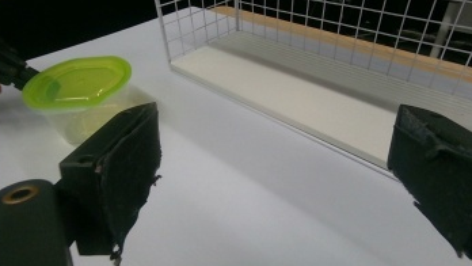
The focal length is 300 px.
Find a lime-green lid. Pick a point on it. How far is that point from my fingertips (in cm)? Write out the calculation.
Where the fingertips would meet: pixel (268, 124), depth: about 11.2 cm
Lime-green lid: pixel (75, 84), depth: about 30.4 cm
Forward = object depth - fingertip depth = 30.4 - 11.2 = 19.2 cm
Right of the fingertips: about -18.5 cm
Down from the fingertips: about -2.9 cm
Straight-line distance = sqrt(forward^2 + right^2 + down^2) = sqrt(19.2^2 + (-18.5)^2 + (-2.9)^2) = 26.8 cm
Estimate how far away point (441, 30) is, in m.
0.40
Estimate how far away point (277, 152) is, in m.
0.30
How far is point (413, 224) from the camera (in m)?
0.23
